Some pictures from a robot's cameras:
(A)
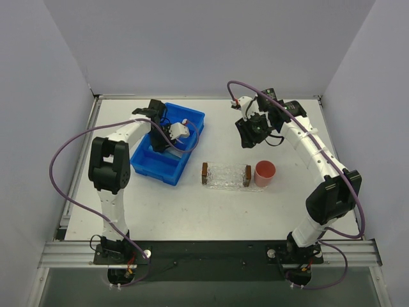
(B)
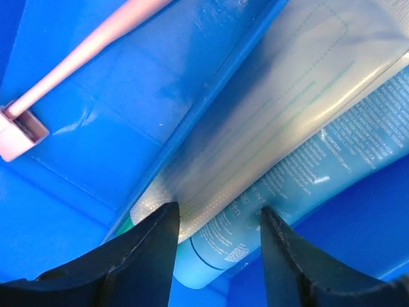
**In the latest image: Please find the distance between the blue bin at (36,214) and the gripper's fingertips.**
9.1 cm in a straight line.

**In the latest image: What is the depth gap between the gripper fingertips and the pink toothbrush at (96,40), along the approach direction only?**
Roughly 4.0 cm.

